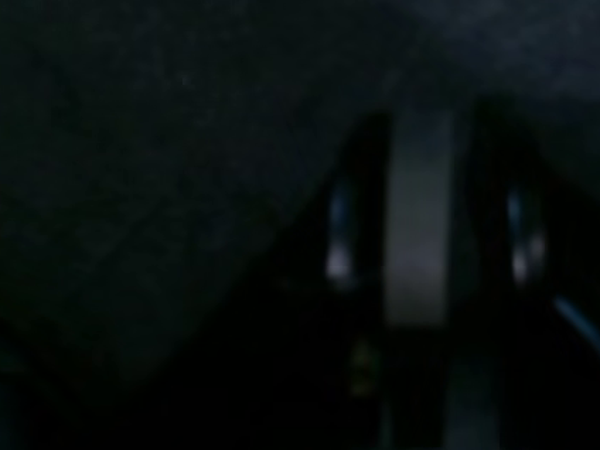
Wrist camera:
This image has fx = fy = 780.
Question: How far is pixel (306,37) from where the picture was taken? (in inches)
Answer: 5.5 in

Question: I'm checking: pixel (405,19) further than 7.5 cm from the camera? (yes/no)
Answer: Yes

